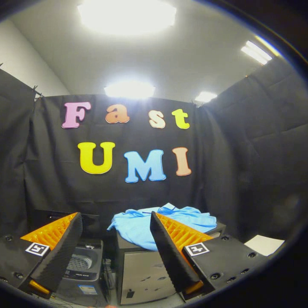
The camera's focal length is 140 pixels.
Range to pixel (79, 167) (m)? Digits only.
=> 1.009
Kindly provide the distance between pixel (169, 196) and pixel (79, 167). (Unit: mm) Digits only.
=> 822
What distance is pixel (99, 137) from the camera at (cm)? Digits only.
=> 115.8
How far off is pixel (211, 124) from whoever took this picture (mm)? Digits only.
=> 1414
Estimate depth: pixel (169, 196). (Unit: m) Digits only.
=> 1.194
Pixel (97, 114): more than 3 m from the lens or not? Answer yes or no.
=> no
